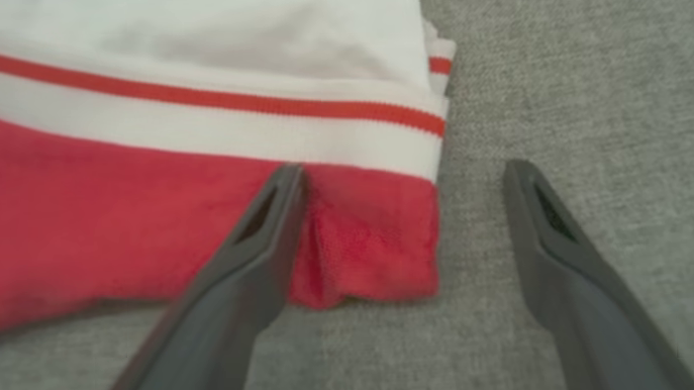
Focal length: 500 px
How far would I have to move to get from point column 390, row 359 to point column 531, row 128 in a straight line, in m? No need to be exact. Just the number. 0.05
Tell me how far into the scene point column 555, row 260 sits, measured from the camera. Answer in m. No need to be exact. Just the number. 0.08
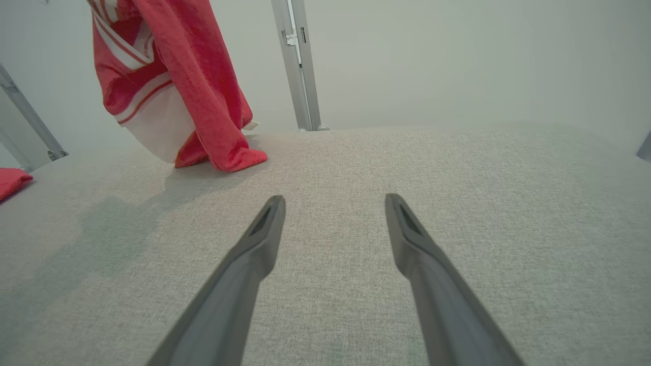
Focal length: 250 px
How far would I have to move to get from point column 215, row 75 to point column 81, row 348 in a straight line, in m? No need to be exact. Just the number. 0.28
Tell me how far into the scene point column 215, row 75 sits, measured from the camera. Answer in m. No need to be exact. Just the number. 0.29
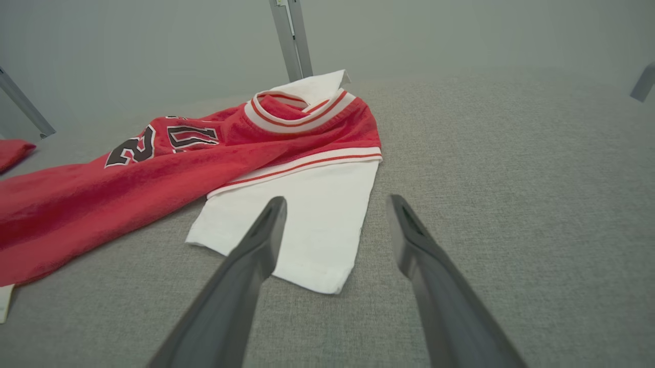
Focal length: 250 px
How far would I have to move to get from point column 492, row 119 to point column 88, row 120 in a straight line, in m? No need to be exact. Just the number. 1.24
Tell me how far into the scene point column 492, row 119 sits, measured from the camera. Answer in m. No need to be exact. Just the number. 0.27
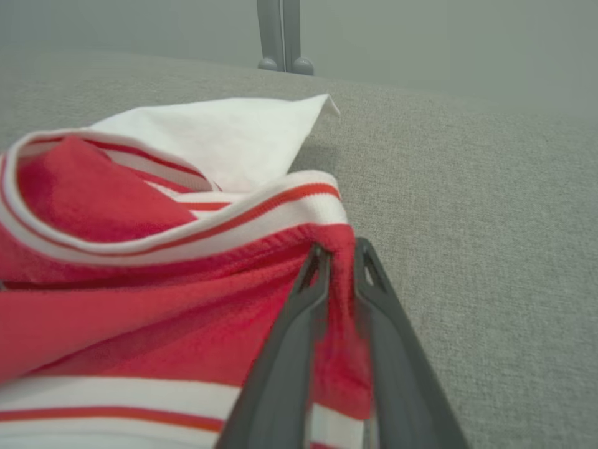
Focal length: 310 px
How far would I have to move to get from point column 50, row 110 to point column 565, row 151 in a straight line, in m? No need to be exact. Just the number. 0.38
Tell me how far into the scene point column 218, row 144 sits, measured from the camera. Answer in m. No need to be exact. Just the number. 0.14
